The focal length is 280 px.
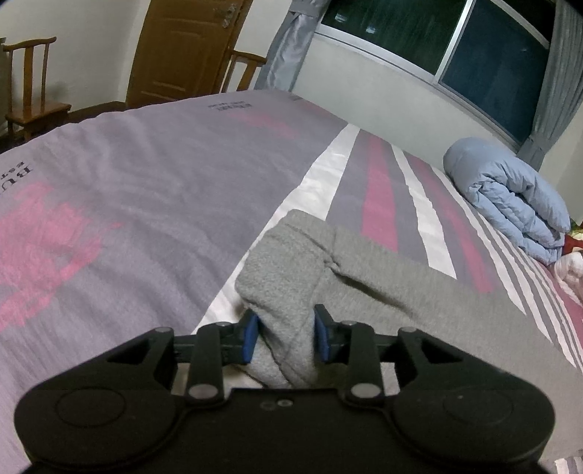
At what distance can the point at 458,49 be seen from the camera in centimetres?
117.9

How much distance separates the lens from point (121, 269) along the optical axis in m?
0.156

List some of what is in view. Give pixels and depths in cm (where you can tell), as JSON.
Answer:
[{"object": "bed", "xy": [162, 188], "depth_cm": 24.4}, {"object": "rolled pale-blue quilt", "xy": [511, 203], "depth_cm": 71.2}, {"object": "grey fleece pants", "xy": [366, 292]}]

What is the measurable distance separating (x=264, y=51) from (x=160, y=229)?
1.615m

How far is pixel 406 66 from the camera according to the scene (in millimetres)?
1319

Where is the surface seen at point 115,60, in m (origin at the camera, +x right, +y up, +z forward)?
(-1.268, 1.309, 1.395)

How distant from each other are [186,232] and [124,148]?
0.164m

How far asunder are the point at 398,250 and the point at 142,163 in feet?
1.044

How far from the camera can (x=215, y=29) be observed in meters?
1.328

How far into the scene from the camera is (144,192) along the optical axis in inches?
8.99

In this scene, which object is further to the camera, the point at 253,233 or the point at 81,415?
the point at 253,233

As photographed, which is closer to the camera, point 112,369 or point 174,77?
point 112,369

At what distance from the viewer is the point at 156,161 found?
0.278 m

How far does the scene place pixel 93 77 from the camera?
1309 millimetres

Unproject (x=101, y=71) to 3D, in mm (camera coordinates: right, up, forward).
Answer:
(-1331, 1190, 1340)

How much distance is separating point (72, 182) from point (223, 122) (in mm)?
319

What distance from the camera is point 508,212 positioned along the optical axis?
2.369ft

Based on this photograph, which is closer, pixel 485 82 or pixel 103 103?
pixel 485 82
